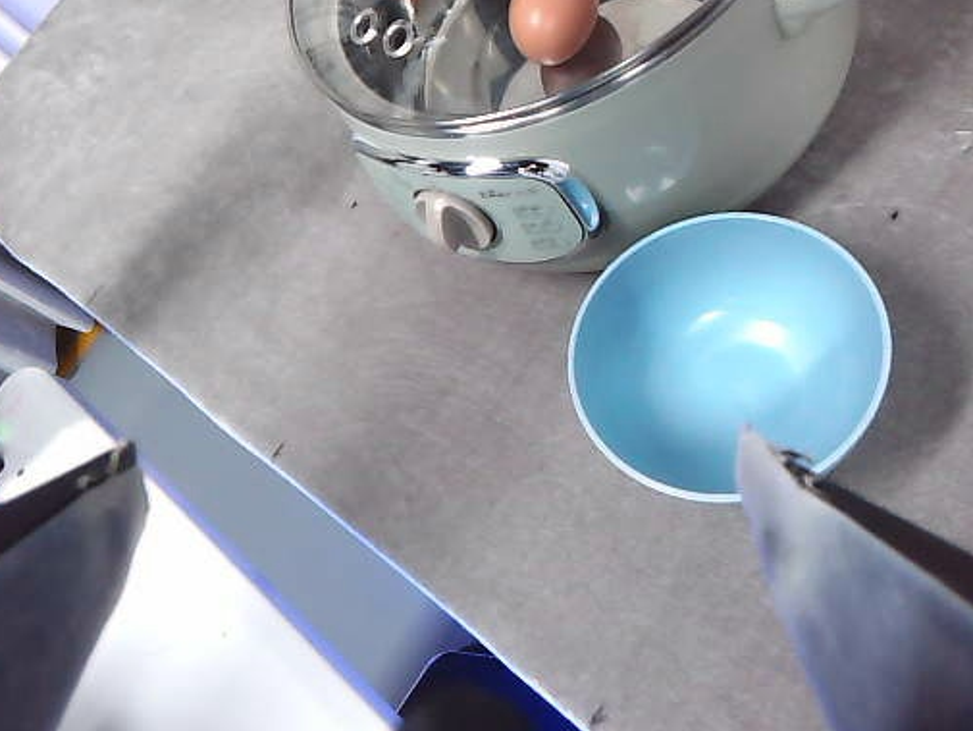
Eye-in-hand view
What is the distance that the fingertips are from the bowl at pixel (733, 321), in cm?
28.1 centimetres
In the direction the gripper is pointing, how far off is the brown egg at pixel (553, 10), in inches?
12.8 inches
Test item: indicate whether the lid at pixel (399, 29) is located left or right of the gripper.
left
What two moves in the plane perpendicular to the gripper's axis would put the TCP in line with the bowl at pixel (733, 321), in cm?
right: 12.5 centimetres / down: 7.6 centimetres
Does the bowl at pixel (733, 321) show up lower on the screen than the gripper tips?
no
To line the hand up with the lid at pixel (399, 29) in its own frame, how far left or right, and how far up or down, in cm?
left: 2.5 centimetres / up: 4.0 centimetres
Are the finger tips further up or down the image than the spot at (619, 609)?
up
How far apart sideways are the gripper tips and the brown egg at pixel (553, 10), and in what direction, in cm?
right: 5.0 centimetres
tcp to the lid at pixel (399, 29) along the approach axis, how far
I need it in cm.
34.0 centimetres
